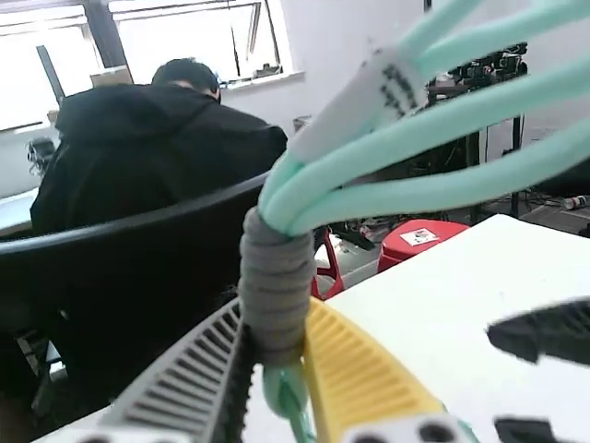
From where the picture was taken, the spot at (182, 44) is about 242.6 centimeters away.
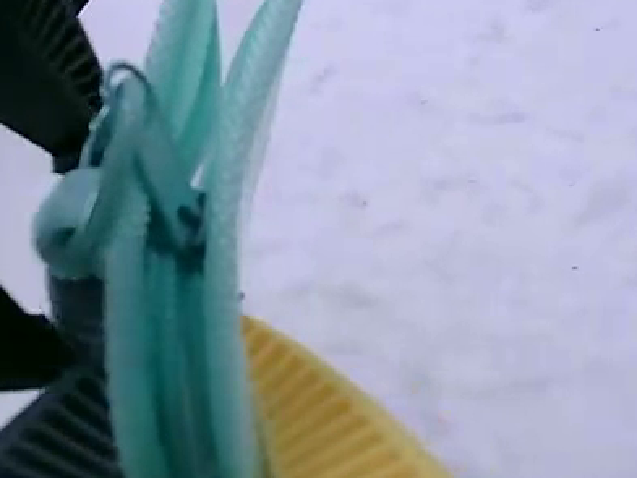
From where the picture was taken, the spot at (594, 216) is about 23.2 centimeters away.
